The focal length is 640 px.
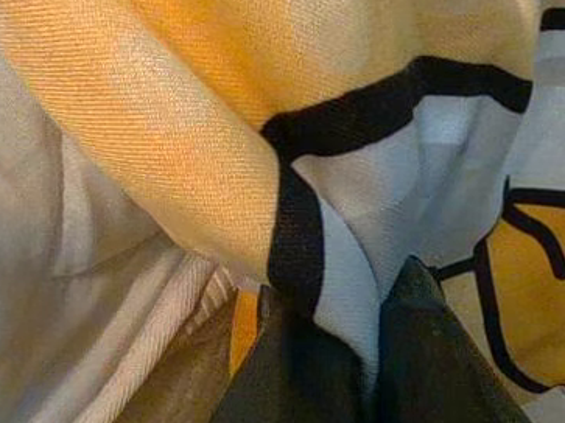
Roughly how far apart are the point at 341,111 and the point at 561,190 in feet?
0.436

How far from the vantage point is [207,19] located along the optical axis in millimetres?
69

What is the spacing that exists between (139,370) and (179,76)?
0.098 m

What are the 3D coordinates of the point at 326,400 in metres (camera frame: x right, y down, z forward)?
(0.004, 0.019, 0.062)

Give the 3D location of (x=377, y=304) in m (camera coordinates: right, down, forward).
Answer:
(0.011, 0.011, 0.071)

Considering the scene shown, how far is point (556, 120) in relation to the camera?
17.2 cm

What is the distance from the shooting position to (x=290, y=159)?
72 millimetres

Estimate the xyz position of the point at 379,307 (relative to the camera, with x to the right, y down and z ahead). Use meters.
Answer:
(0.011, 0.011, 0.072)

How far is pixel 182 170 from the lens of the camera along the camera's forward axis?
66mm

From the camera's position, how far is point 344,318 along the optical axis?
6.7 cm

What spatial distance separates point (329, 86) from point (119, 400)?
0.105 metres

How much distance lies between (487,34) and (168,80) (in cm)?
5.0

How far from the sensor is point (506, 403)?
2.54 inches

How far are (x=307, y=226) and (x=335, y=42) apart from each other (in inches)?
0.79

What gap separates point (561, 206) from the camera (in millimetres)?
182

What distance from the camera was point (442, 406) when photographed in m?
0.062

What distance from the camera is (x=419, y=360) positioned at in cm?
6.5

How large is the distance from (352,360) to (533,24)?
5.9 cm
